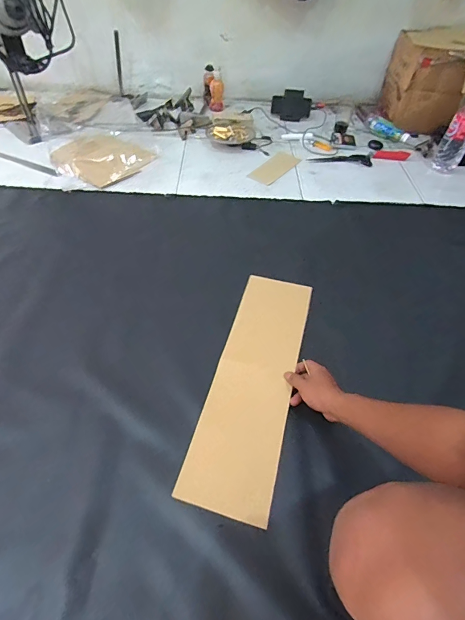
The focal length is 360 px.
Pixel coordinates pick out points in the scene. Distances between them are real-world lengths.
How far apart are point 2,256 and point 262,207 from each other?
71.7 cm

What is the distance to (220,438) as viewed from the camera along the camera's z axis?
0.62 m

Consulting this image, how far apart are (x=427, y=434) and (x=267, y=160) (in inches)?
41.80

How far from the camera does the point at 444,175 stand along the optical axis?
1.32 meters

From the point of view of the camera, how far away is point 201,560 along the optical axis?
0.51 metres

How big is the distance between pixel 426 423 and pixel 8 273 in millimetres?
911

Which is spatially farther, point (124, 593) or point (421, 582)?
point (124, 593)

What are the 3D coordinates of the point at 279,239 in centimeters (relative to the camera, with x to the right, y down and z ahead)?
(14.1, -21.1, 107.2)

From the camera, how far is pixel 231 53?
1.47 m

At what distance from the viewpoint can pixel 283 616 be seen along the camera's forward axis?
47.6 centimetres

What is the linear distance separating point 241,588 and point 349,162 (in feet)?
4.11

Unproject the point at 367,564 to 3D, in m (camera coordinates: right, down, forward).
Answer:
(0.081, 0.153, 0.214)

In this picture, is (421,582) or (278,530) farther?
(278,530)

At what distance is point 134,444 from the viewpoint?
613 mm

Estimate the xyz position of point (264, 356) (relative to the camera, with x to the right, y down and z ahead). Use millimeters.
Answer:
(66, 95, 731)

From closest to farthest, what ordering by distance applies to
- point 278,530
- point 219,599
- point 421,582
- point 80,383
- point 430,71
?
point 421,582 → point 219,599 → point 278,530 → point 80,383 → point 430,71

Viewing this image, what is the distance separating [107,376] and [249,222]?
2.019ft

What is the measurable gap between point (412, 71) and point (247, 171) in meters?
0.73

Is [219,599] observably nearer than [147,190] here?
Yes

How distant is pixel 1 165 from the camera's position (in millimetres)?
1141

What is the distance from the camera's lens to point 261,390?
26.71 inches

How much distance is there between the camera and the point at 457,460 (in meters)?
0.38

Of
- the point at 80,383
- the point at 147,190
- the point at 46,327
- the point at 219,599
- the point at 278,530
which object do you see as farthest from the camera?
the point at 147,190
